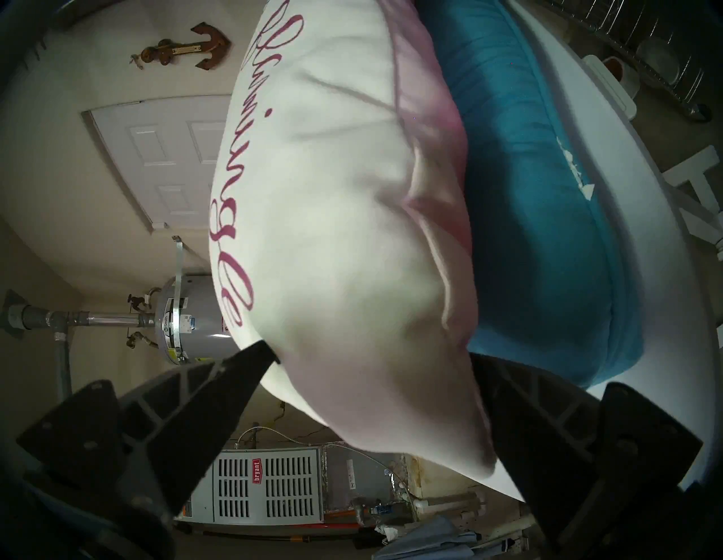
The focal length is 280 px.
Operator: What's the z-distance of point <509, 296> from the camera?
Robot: The z-distance from the camera to point <509, 296> is 11.8 centimetres.
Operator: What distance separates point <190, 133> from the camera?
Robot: Looking through the camera, point <190, 133> is about 105.2 centimetres away.
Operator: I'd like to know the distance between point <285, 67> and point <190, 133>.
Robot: The actual distance between point <285, 67> and point <190, 133> is close to 125.0 centimetres.
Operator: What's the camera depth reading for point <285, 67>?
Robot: The depth at point <285, 67> is 12.8 centimetres.
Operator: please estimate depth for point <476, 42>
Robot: The estimated depth of point <476, 42> from the camera is 15.2 centimetres.
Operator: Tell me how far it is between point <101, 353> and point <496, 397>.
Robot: In the real scene, point <101, 353> and point <496, 397> are separated by 287.7 centimetres, point to point.
